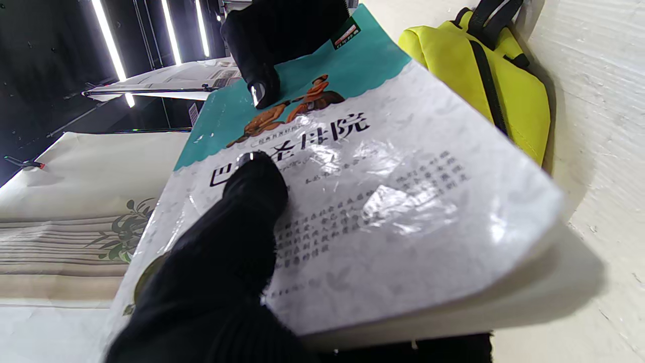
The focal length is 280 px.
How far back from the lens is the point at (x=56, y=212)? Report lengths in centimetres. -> ~80.3 cm
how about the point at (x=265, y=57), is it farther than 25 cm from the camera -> no
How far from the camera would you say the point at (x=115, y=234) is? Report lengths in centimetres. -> ~72.9 cm
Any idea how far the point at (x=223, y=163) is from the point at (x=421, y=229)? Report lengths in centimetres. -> ~10.9 cm
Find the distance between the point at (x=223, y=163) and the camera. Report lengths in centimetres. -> ~14.9 cm
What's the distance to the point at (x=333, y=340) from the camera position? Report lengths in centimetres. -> ~6.9 cm
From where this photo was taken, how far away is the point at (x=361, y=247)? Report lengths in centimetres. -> ~8.0 cm
